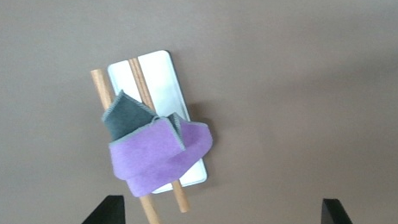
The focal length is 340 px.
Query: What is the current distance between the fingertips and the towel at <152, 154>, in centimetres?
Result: 30.8cm.
